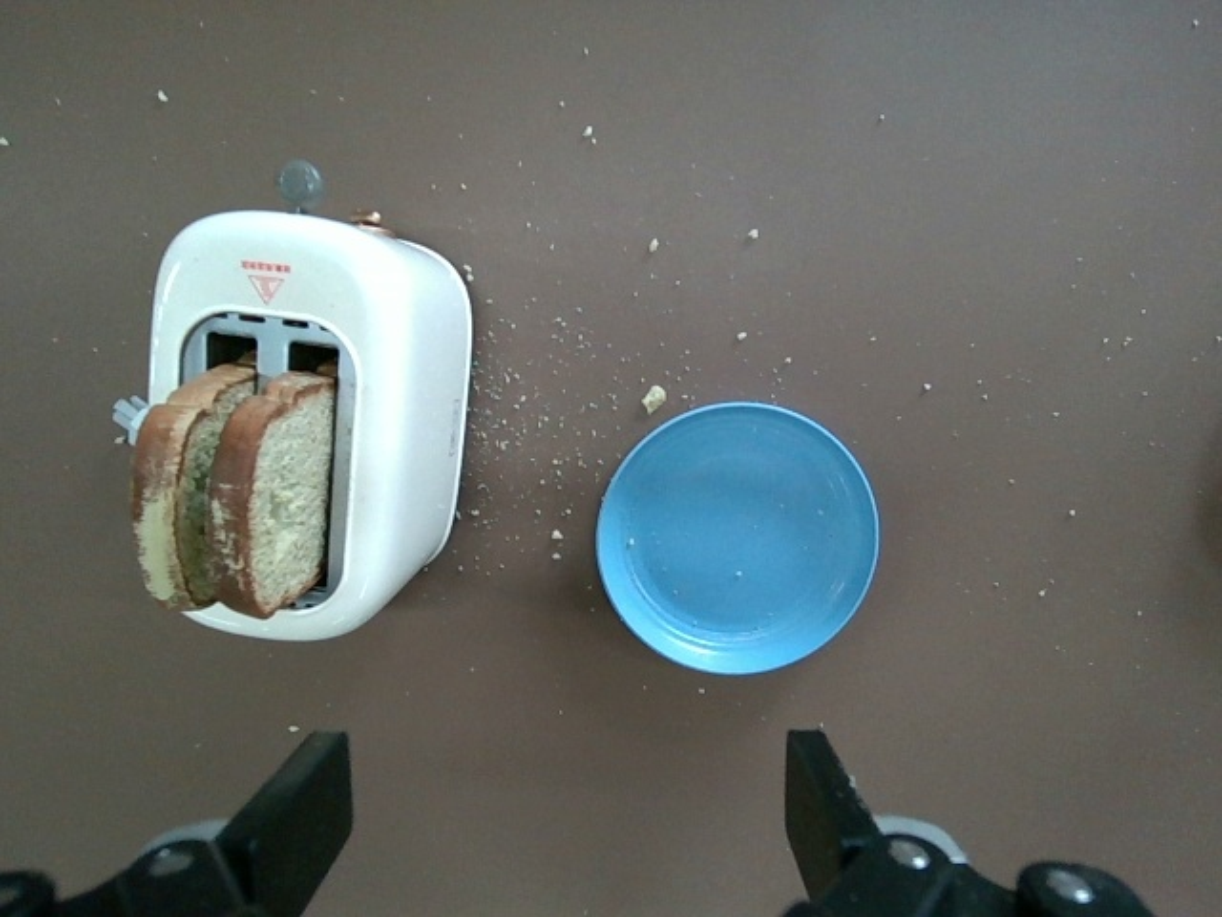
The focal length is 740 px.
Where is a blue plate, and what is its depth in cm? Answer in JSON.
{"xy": [739, 514], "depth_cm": 53.2}
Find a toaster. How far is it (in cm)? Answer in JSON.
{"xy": [308, 291], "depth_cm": 35.5}
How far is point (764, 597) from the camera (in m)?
0.542
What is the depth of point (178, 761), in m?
0.580
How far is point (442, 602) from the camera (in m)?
0.553
